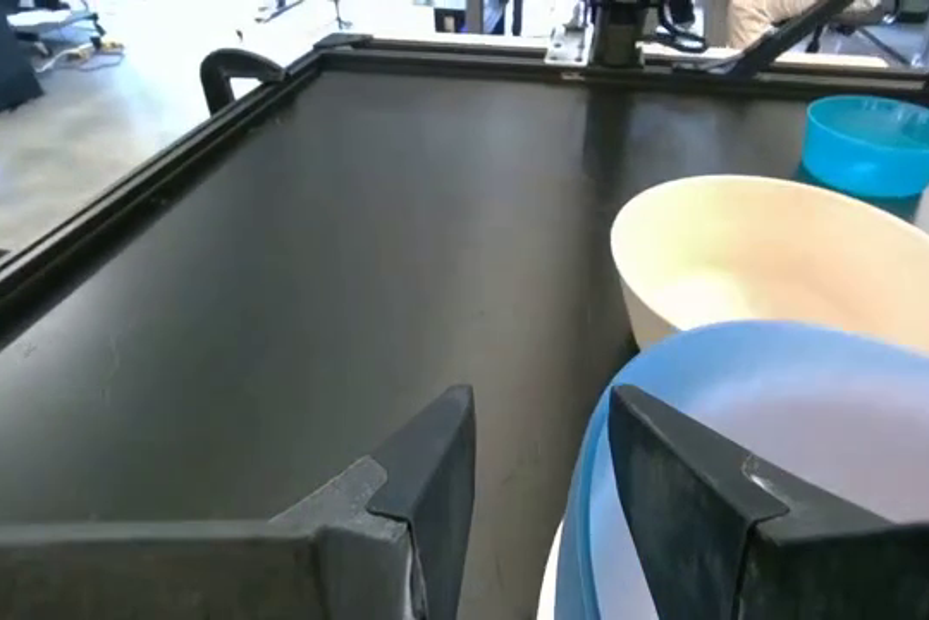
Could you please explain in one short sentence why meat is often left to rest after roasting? Resting lets the juices settle back into the meat, so it stays moist when it is sliced.
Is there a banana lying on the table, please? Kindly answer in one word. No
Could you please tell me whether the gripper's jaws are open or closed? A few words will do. They are open.
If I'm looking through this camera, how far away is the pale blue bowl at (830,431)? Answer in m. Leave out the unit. 0.148
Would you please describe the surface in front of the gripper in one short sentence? It is a smooth, black tabletop with a raised dark frame around its edge.
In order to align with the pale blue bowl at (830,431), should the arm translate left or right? right
